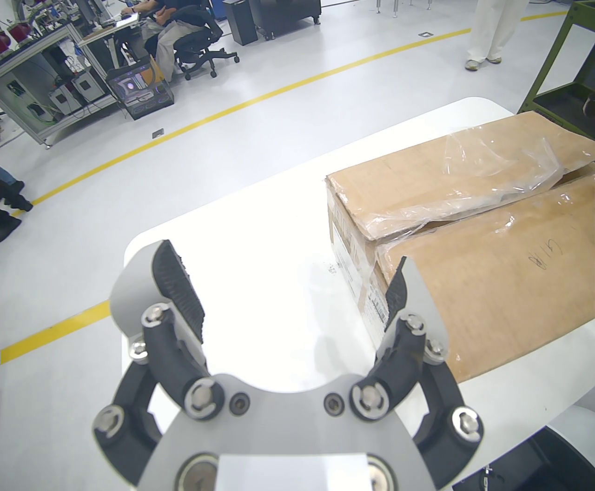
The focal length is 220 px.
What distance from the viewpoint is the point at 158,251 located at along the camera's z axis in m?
0.099

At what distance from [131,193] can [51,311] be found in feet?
3.155

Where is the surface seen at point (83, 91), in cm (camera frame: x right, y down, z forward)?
(-241.5, -184.7, 237.7)

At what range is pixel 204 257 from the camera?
1.506 ft

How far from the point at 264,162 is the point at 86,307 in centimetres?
144.1

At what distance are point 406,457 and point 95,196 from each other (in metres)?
2.445

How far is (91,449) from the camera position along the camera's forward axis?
858 mm

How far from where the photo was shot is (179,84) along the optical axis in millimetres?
2778

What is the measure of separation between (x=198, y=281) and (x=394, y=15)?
4380mm

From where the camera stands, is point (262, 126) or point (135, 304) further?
point (262, 126)

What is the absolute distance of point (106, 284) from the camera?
128.1 cm

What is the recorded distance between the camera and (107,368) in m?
1.032

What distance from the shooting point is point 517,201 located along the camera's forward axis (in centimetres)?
21.2

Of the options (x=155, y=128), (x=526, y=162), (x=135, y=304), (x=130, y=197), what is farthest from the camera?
(x=155, y=128)

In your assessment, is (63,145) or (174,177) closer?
(174,177)

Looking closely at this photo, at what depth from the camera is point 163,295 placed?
87mm

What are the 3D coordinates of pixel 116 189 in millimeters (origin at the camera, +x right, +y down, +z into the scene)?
(-1425, -489, 1780)

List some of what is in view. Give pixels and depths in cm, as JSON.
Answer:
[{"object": "box", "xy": [397, 192], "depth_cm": 24.5}]
